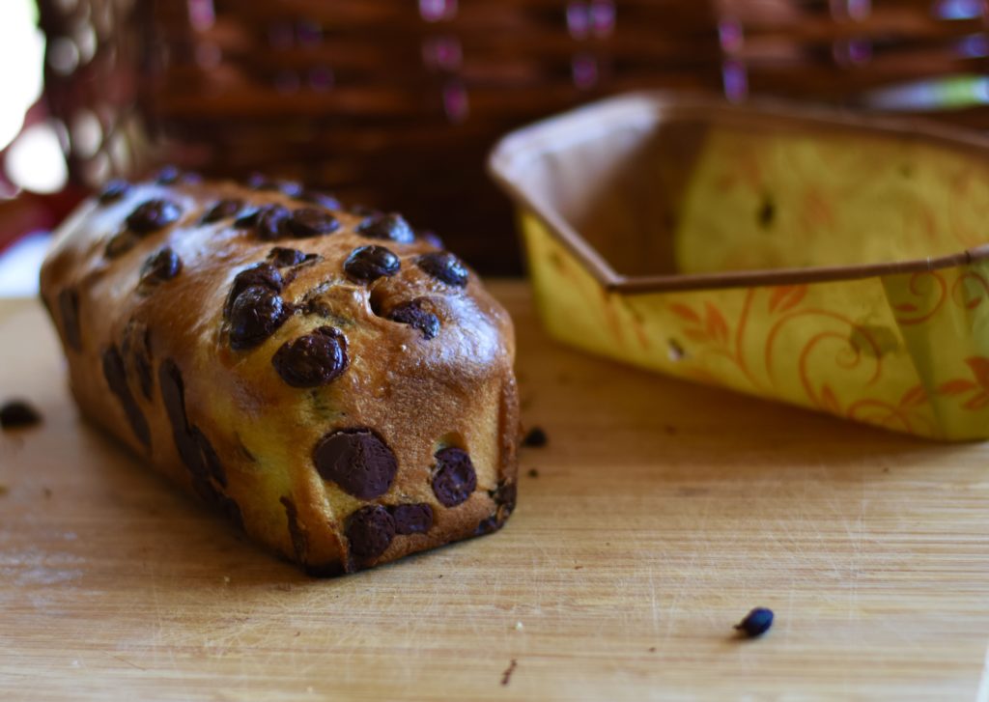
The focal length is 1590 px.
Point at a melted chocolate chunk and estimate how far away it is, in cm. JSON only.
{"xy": [125, 394], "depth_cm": 36.8}
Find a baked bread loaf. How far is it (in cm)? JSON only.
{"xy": [291, 363], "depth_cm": 31.6}
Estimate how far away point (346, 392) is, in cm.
31.9
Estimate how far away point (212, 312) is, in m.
0.34
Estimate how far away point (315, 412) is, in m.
0.32
